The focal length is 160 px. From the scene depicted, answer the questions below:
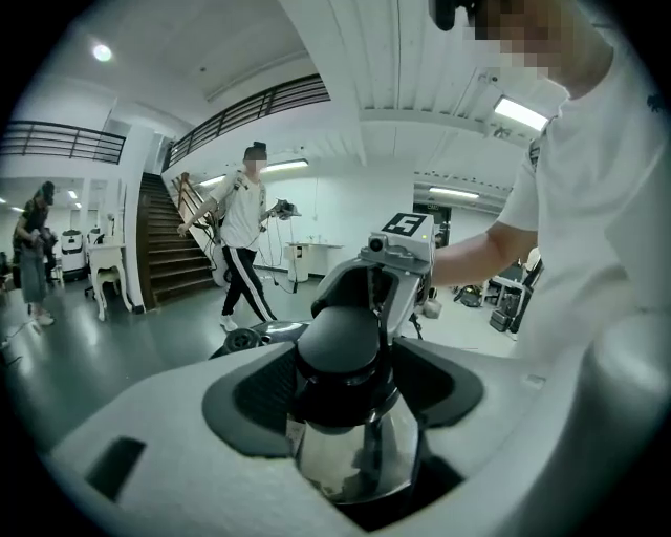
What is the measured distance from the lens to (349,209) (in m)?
3.057

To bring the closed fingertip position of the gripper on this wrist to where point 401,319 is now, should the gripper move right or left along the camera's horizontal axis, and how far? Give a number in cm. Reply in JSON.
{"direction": "right", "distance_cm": 4.6}

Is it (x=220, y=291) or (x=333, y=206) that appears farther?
(x=333, y=206)

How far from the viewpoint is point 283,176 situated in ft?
10.759

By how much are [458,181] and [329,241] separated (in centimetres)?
347.5

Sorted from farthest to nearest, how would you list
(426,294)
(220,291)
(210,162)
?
1. (210,162)
2. (220,291)
3. (426,294)

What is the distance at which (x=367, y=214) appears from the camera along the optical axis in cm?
299.4

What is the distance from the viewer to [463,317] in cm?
233.1

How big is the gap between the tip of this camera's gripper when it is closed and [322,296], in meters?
0.070

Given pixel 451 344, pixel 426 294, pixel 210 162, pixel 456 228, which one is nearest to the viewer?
pixel 426 294

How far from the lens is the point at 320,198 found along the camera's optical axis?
3.164 m

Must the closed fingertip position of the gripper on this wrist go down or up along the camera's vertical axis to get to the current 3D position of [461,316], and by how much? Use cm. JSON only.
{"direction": "down", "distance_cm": 85.8}

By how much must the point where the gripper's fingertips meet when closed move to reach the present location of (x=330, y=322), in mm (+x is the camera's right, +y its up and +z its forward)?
(-15, 7, 16)

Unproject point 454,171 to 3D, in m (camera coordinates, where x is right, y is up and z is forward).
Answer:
(2.498, 2.065, 2.686)

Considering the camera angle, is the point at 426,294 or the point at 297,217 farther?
the point at 297,217

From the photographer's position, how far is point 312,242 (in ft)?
10.047

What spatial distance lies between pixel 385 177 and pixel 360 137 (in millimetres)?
1085

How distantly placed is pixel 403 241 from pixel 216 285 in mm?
3065

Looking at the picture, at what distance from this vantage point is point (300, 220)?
130.90 inches

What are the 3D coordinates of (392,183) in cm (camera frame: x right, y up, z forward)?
(103.3, 162.4, 279.2)

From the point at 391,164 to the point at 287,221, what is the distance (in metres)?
2.508

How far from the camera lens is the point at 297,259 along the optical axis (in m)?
2.915

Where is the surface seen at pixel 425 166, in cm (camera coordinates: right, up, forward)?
(181.1, 212.3, 278.5)

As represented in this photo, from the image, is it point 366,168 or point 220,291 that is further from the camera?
point 366,168

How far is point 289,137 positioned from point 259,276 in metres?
2.709

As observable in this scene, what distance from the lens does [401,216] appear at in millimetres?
226

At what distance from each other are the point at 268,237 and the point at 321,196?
157.3 centimetres
